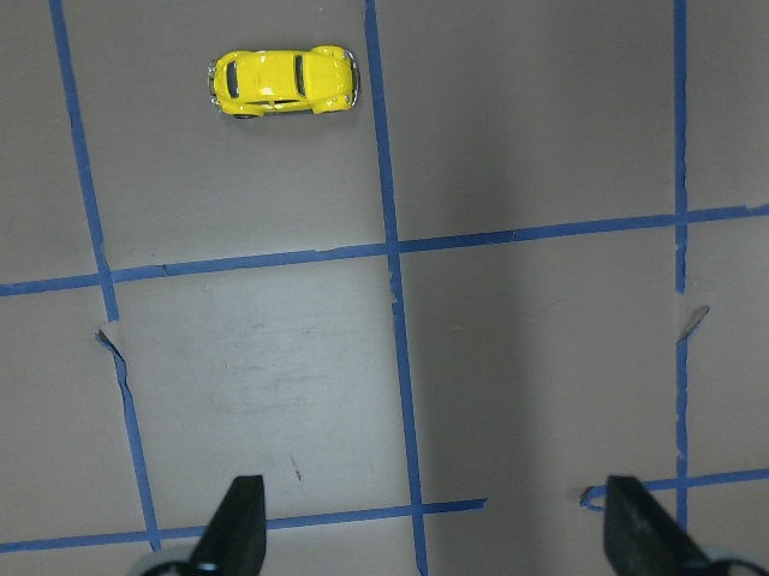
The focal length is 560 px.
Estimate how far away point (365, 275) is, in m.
0.470
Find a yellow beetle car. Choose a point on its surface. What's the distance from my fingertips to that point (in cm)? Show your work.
Where the fingertips would meet: pixel (431, 489), depth: about 16.0 cm
Yellow beetle car: pixel (252, 84), depth: about 41.2 cm
Forward = object depth - fingertip depth = 41.2 - 16.0 = 25.2 cm
Right of the fingertips: about -11.2 cm
Down from the fingertips: about -21.0 cm
Distance = sqrt(forward^2 + right^2 + down^2) = sqrt(25.2^2 + (-11.2)^2 + (-21.0)^2) = 34.7 cm
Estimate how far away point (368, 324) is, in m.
0.478
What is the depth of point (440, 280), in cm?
47.1
